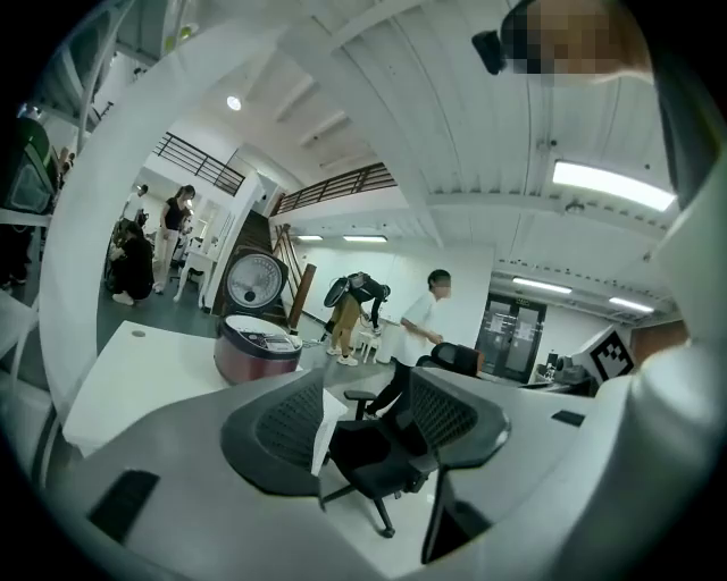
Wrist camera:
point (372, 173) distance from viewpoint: 3.2 m.
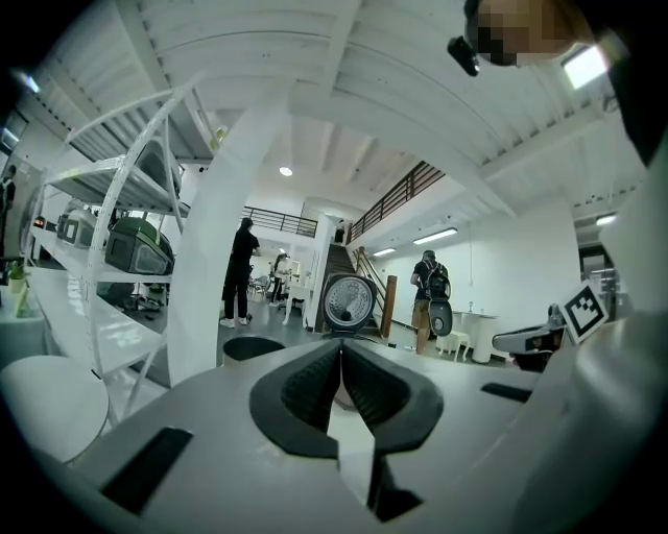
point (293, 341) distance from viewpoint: 2.1 m.
